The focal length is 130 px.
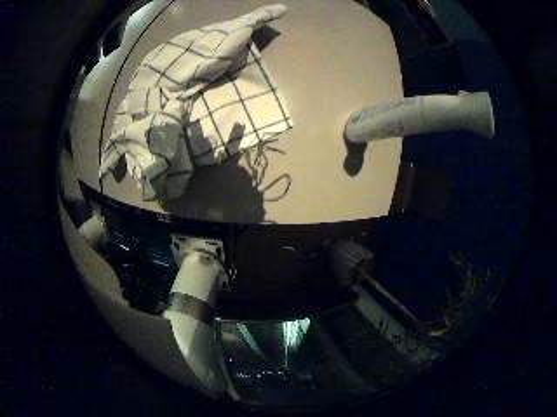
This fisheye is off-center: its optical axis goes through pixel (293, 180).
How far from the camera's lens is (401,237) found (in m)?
1.171

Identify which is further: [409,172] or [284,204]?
[409,172]

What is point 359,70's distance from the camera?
25.0cm

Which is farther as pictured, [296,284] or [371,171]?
[296,284]

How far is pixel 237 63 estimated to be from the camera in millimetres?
153

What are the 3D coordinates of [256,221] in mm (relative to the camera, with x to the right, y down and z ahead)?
(-73, 84, 231)

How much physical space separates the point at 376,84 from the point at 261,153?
35.8 centimetres

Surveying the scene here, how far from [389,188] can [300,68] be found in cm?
39.0

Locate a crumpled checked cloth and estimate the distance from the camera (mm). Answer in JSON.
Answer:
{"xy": [197, 94], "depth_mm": 158}

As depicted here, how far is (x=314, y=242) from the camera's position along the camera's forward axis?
4.962ft

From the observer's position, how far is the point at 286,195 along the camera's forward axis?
0.792 ft

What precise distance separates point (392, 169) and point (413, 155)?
3.815ft

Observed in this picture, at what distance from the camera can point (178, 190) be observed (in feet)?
0.453

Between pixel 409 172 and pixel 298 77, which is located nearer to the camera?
pixel 298 77

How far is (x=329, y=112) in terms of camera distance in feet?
0.796

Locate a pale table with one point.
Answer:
(340, 59)

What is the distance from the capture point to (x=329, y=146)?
254 mm

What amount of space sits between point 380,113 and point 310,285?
91.85 inches

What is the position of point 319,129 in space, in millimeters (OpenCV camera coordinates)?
(46, -91, 242)
